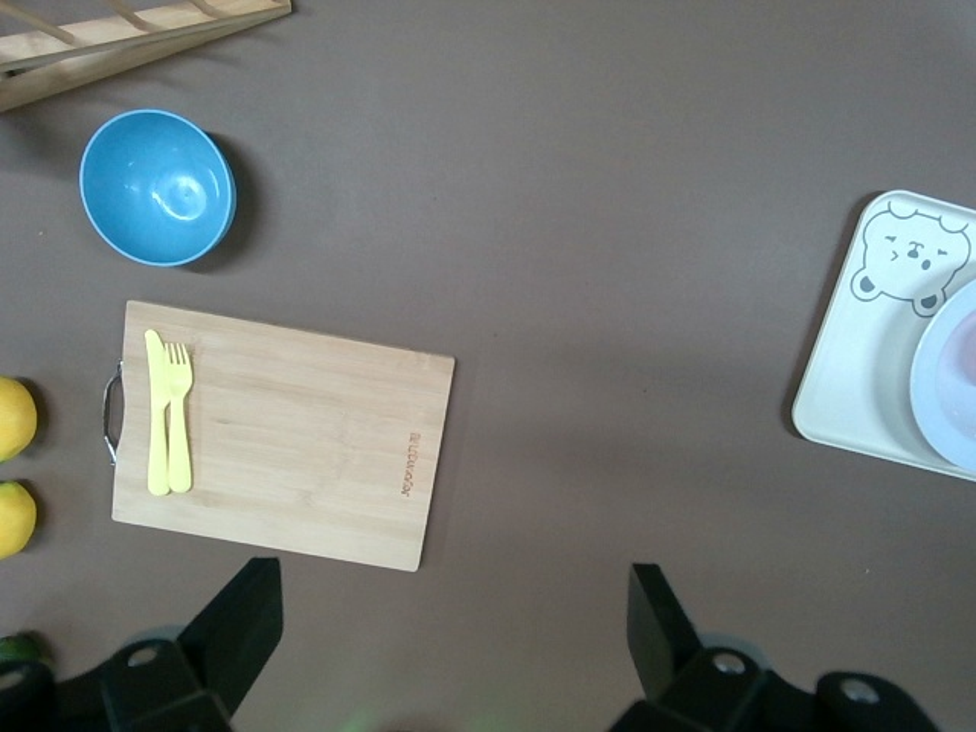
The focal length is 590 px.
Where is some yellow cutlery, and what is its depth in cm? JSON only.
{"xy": [157, 412], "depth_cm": 59.6}
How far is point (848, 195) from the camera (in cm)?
59.2
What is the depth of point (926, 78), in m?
0.57
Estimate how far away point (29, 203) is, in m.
0.57
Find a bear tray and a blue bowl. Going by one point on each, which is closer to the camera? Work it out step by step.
Bear tray: at (854, 382), depth ≈ 62.3 cm
Blue bowl: at (157, 186), depth ≈ 55.6 cm
Comparison: 55.6 < 62.3
Closer to the camera: blue bowl
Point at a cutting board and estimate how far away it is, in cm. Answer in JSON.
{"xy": [281, 433], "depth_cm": 61.0}
